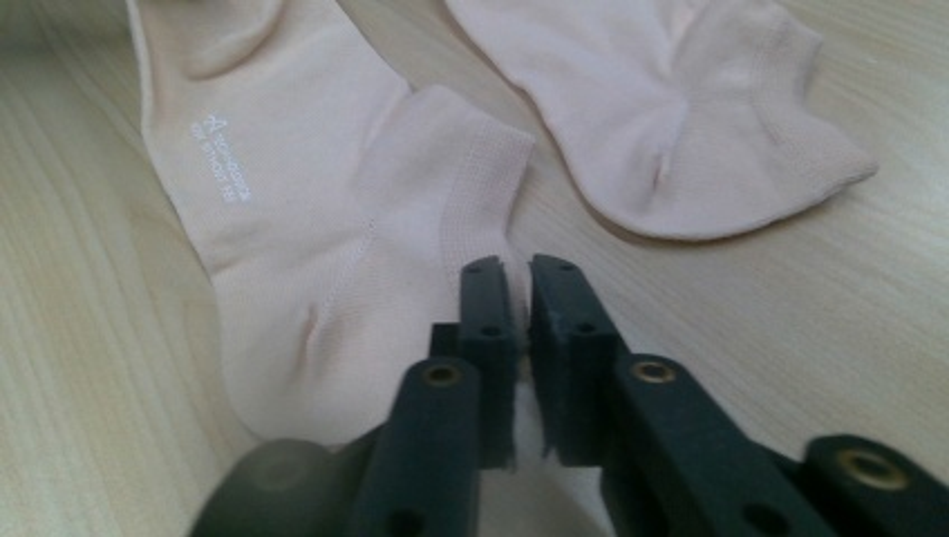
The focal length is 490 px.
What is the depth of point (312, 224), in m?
0.127
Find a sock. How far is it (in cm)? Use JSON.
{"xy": [341, 177], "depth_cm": 14.0}
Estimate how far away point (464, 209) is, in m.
0.122
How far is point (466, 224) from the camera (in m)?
0.119
